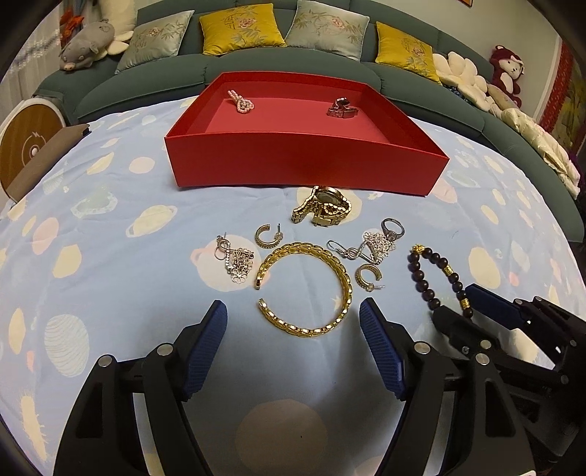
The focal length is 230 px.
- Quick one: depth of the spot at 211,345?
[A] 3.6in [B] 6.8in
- [A]
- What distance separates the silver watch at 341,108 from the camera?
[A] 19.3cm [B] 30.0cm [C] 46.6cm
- [B]
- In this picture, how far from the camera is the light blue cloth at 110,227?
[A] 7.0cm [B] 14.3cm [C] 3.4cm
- [B]
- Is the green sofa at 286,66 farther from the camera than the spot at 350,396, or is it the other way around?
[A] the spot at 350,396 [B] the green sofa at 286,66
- [B]
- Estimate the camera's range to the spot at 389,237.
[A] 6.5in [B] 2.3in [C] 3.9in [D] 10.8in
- [A]
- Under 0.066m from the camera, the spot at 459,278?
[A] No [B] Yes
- [A]
